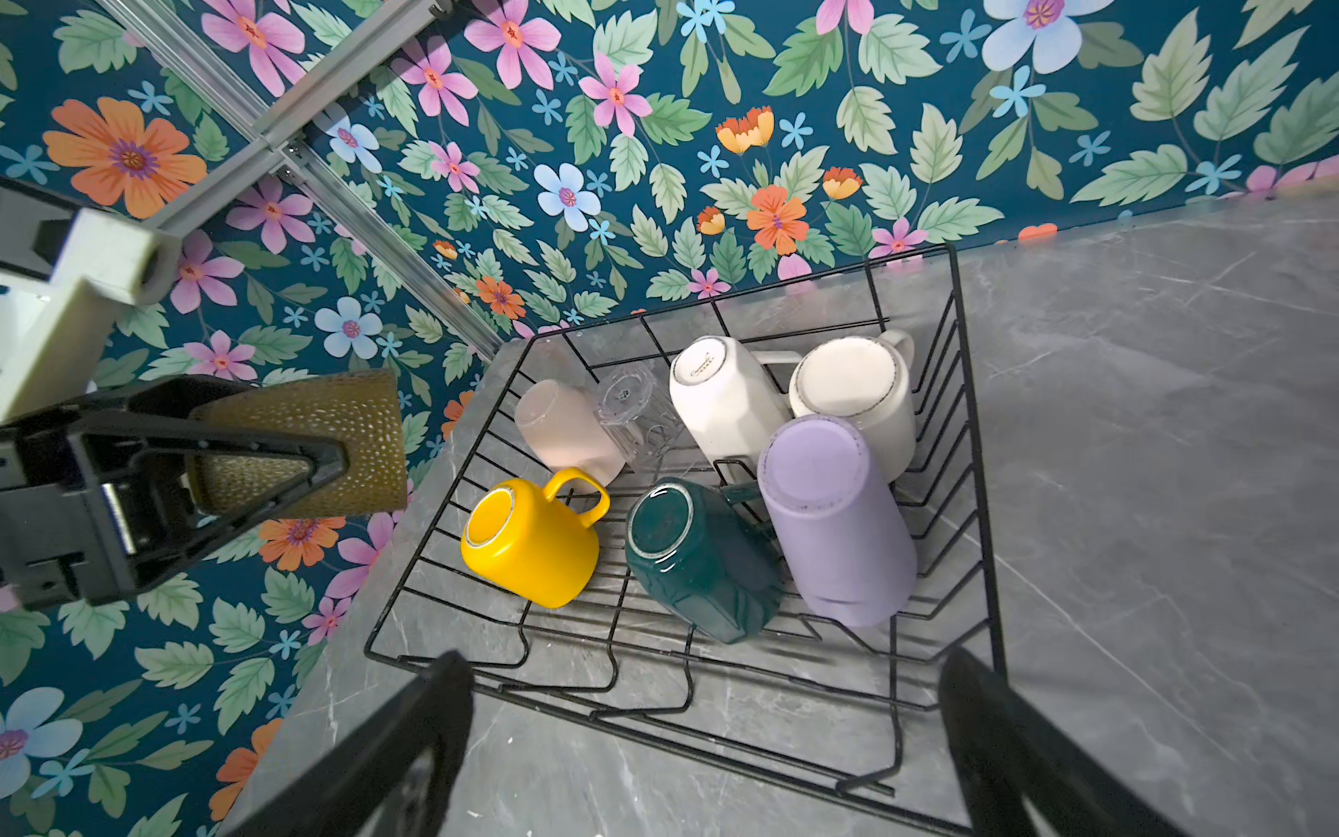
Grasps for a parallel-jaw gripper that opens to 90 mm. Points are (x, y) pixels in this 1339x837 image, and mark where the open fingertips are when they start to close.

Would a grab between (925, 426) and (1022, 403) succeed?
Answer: Yes

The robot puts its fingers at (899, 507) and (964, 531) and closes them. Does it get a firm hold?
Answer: No

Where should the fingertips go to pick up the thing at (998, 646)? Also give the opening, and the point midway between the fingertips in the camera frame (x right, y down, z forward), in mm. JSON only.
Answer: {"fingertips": [[949, 436], [999, 433]], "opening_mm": 27, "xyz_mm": [175, 16, 291]}

